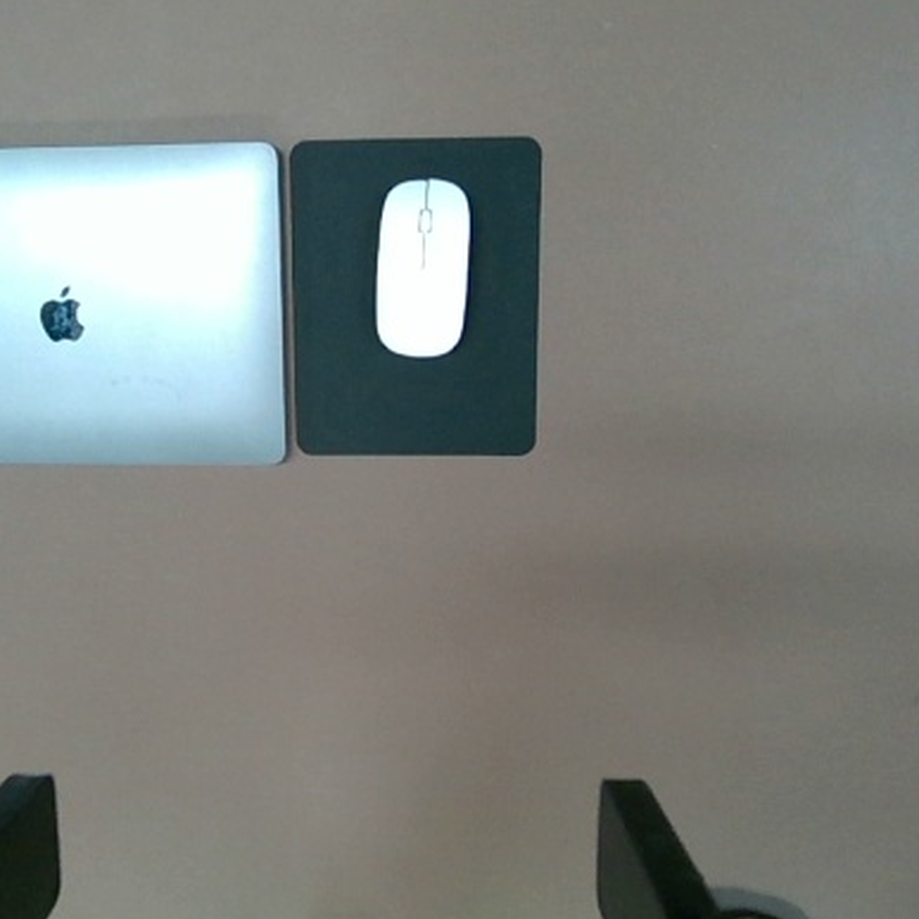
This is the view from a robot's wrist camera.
If someone subtracted the length of the mouse from the length of the silver laptop and got a negative number, did they make an error?
Answer: Yes
If one were laid flat on top of the other, which could end up completely hidden from above, the mouse or the silver laptop?
Answer: The mouse
Suppose the mouse is moved to where the silver laptop now sits. Which way does it go in the image, left or right?
Answer: Left
Which way should the wrist shift in the image, right or left, to go from hovering above the mouse to hovering above the silver laptop?
Answer: Left
